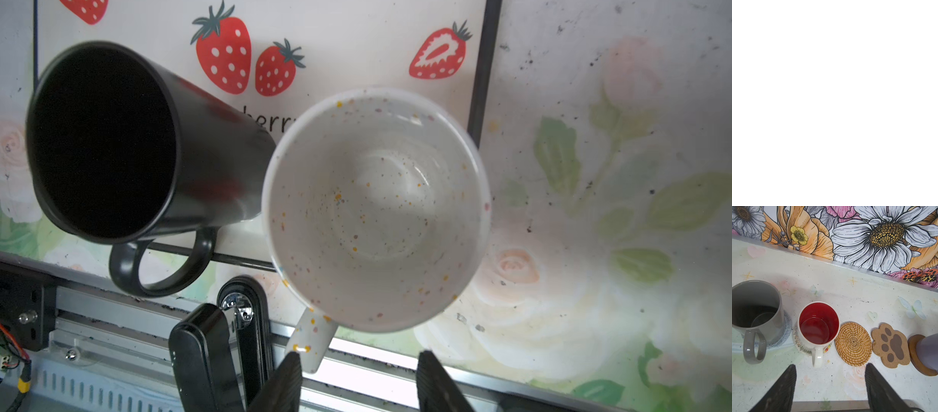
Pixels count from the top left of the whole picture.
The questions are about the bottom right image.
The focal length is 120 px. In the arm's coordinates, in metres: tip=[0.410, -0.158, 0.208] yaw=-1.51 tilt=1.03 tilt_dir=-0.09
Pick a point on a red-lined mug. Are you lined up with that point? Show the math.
Red-lined mug: pixel (818, 325)
Spot straight below the gripper: (807, 378)
Offset right in the picture ≈ 0.017 m
Offset up in the picture ≈ 0.110 m
Picture right, in the arm's axes = (cos(yaw), sin(yaw)) = (cos(-1.51), sin(-1.51)) = (0.061, -0.998)
Picture up, in the arm's axes = (-sin(yaw), cos(yaw)) = (0.998, 0.061)
Move = offset right × picture right + offset up × picture up = 0.017 × (0.061, -0.998) + 0.110 × (0.998, 0.061) = (0.111, -0.010) m
Goal = tip + move = (0.410, -0.158) + (0.111, -0.010) = (0.521, -0.168) m
Length of the move = √(0.111² + (-0.010)²) = 0.111 m
Lined up (within 0.02 m)? 0.111 ≥ 0.02, so no
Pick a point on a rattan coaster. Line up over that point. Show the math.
Rattan coaster: pixel (853, 343)
Spot straight below the gripper: (807, 378)
Offset right in the picture ≈ 0.113 m
Offset up in the picture ≈ 0.074 m
Picture right, in the arm's axes = (cos(yaw), sin(yaw)) = (cos(-1.51), sin(-1.51)) = (0.061, -0.998)
Picture up, in the arm's axes = (-sin(yaw), cos(yaw)) = (0.998, 0.061)
Move = offset right × picture right + offset up × picture up = 0.113 × (0.061, -0.998) + 0.074 × (0.998, 0.061) = (0.081, -0.108) m
Goal = tip + move = (0.410, -0.158) + (0.081, -0.108) = (0.491, -0.266) m
Length of the move = √(0.081² + (-0.108)²) = 0.135 m
Lined up before moving (within 0.02 m)? 0.135 ≥ 0.02, so no
